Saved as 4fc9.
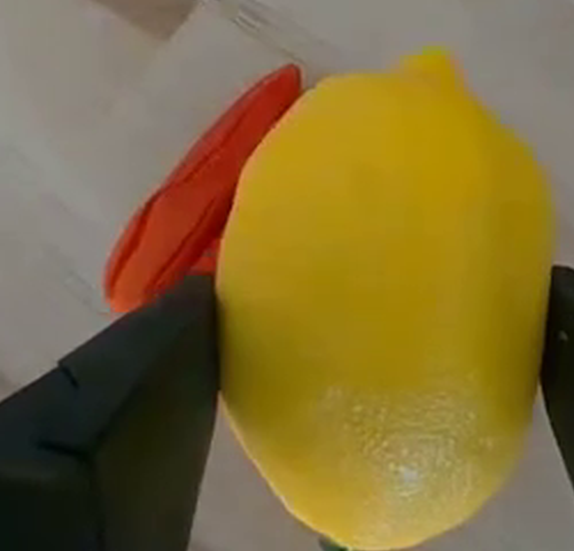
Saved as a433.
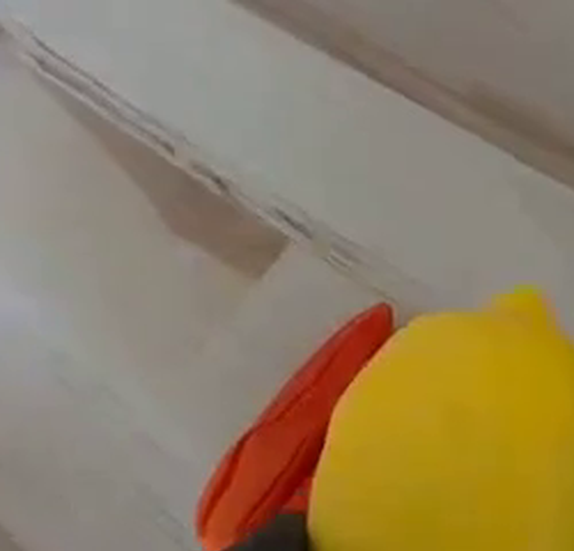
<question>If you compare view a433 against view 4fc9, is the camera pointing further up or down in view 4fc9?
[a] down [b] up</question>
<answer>a</answer>
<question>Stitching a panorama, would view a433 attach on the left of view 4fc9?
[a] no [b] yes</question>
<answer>b</answer>
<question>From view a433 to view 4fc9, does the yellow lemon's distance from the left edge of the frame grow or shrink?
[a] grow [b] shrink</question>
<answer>b</answer>
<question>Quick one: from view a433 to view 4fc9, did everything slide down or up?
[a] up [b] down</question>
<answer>a</answer>
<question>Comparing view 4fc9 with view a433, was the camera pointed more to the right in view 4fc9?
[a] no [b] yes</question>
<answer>b</answer>
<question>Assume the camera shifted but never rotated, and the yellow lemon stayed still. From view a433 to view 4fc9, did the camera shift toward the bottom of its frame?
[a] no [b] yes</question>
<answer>b</answer>
